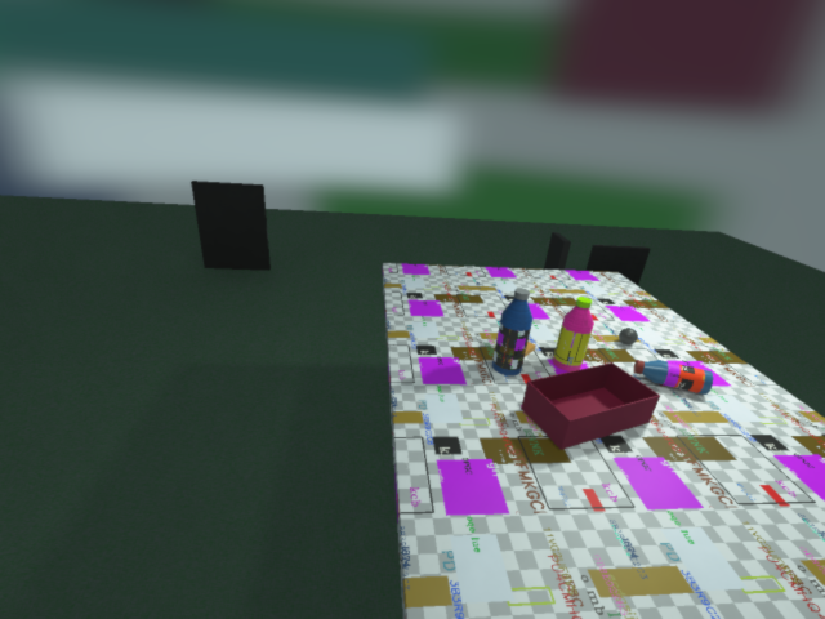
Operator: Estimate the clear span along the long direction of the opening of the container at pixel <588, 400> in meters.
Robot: Around 0.207 m.
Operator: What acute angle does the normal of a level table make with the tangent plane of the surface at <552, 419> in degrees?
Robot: Around 0 deg.
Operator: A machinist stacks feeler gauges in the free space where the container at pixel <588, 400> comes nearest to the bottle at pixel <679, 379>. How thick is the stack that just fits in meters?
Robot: Around 0.087 m.
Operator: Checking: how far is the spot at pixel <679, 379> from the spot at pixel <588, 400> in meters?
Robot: Around 0.211 m.
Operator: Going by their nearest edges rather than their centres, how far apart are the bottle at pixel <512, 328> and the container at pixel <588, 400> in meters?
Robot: Around 0.093 m.
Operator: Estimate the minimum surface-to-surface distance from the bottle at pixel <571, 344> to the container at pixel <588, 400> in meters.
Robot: Around 0.066 m.
